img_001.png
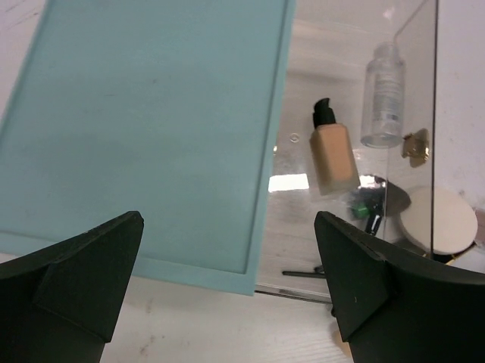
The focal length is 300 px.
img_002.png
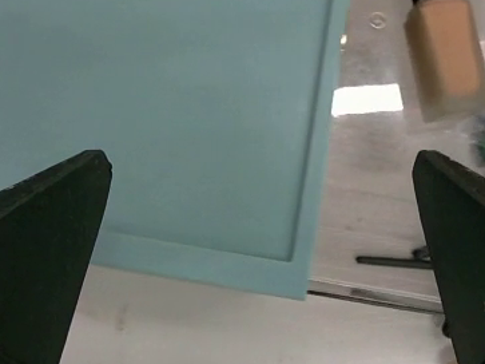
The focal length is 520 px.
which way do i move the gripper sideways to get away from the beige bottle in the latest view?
left
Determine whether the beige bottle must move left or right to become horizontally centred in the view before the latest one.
left
